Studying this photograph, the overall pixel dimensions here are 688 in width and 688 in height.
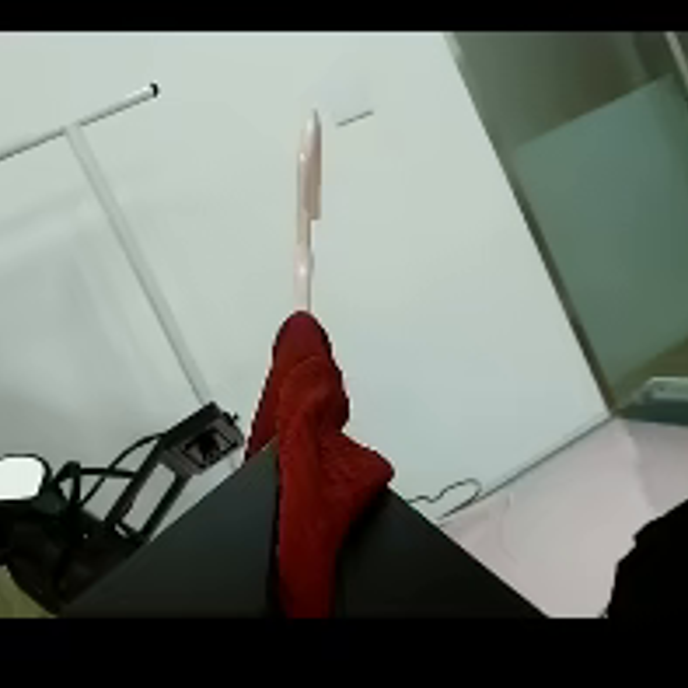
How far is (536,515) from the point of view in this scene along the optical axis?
114.6cm

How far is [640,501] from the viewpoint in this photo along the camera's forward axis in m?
1.046

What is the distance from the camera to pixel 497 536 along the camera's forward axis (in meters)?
1.134

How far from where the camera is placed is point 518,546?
1073mm

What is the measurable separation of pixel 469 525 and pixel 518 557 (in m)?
0.172

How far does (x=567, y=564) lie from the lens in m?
0.971

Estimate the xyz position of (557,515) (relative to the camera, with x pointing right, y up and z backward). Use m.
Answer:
(0.292, -0.235, -1.114)

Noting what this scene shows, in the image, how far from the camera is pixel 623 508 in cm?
105.0

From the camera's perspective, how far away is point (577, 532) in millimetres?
1037

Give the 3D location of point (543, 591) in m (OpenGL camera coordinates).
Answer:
(0.229, -0.286, -0.931)

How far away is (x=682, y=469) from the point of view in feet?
3.552

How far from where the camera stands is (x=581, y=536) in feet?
3.364

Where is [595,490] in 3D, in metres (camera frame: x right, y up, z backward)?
(0.351, -0.206, -1.140)
